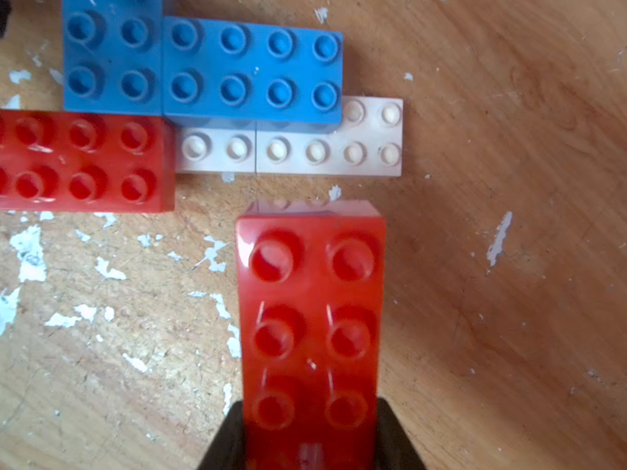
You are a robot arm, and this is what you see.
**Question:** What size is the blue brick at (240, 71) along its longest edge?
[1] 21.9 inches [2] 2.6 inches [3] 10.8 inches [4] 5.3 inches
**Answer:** 2

